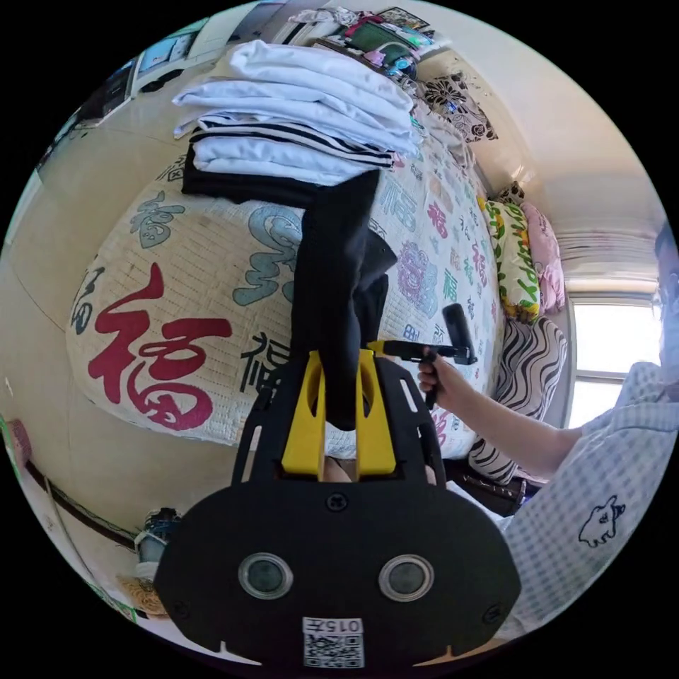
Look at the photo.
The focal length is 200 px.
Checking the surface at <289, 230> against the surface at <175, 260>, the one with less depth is the surface at <175, 260>.
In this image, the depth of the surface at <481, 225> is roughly 88 cm.
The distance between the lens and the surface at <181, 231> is 19 cm.
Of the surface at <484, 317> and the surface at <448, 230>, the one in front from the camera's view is the surface at <448, 230>.
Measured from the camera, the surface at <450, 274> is 57 cm away.
